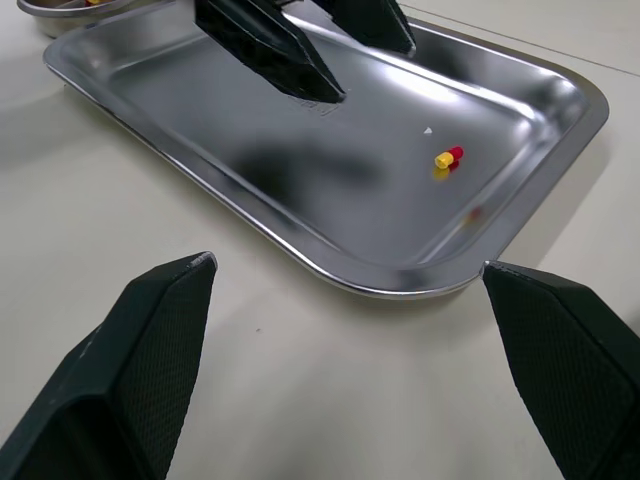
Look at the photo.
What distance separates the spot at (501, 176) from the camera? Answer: 0.206 metres
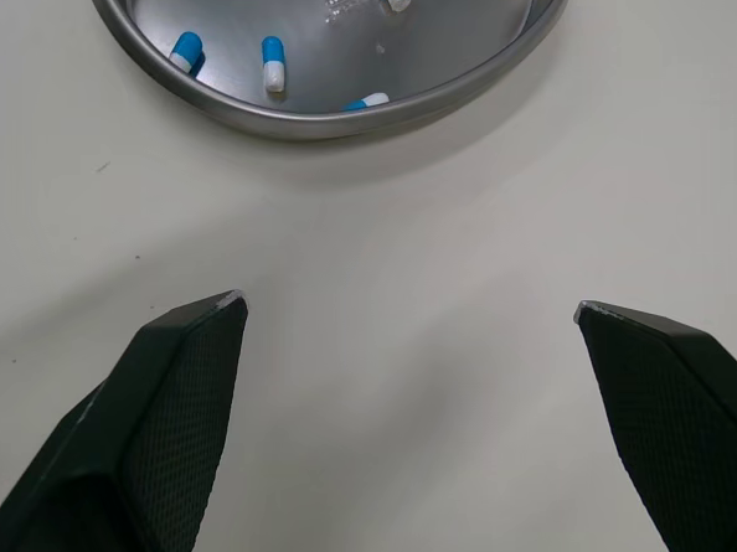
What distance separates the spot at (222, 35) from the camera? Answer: 0.167 metres
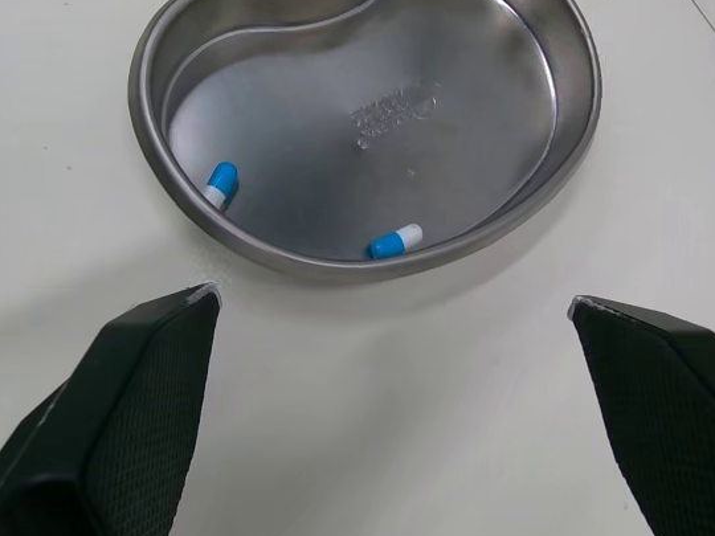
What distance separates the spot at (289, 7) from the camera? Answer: 0.183 metres
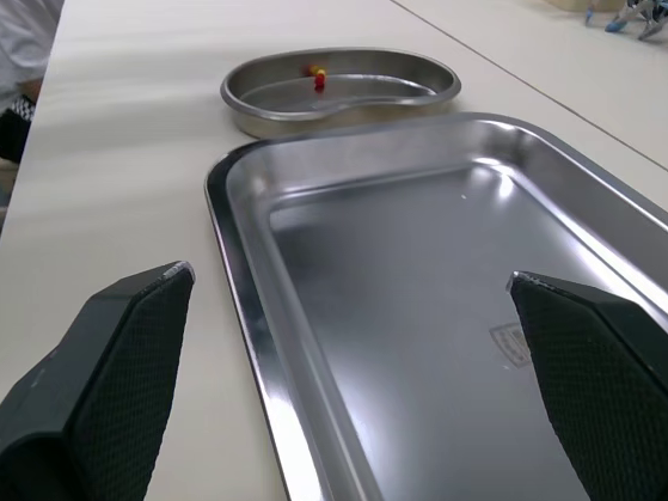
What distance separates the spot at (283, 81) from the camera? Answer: 0.387 metres
